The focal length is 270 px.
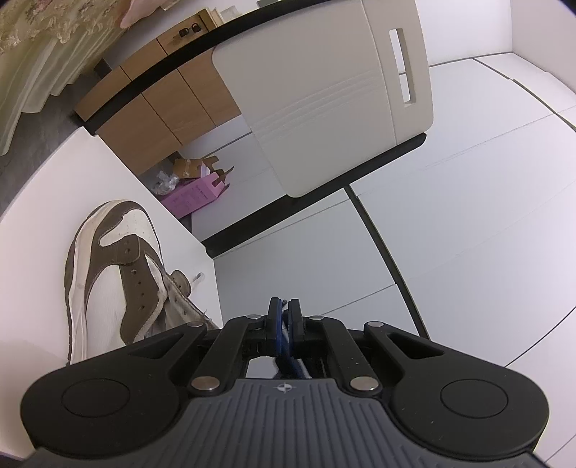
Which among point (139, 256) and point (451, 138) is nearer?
point (139, 256)

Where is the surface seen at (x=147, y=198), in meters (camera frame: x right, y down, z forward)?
(-0.204, -0.063, 0.363)

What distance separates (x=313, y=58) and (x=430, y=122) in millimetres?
286

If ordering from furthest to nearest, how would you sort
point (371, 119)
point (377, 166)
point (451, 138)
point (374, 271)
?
point (451, 138)
point (374, 271)
point (377, 166)
point (371, 119)

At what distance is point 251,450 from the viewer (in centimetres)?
4.1

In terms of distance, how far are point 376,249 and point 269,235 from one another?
0.38 metres

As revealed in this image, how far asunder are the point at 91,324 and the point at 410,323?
680mm

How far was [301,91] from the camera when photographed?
343mm

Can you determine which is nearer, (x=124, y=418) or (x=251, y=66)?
(x=124, y=418)

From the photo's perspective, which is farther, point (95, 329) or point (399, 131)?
point (399, 131)

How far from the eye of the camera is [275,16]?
254 mm

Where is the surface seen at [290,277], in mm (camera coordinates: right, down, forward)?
(19, 113, 834)

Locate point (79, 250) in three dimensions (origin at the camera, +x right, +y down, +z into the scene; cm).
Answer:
(-17.8, 0.9, 18.5)

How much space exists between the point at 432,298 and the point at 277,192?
687 millimetres

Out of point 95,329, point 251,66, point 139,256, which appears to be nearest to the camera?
point 95,329

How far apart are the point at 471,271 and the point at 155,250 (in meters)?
0.76

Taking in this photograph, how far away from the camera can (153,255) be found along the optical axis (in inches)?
8.33

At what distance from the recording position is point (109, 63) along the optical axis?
0.83 m

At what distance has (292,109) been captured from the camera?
36.0 cm

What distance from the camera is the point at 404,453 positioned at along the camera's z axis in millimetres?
37

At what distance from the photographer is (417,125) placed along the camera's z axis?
44.3cm

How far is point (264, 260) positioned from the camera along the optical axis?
2.976ft

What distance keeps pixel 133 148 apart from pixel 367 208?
2.804 feet
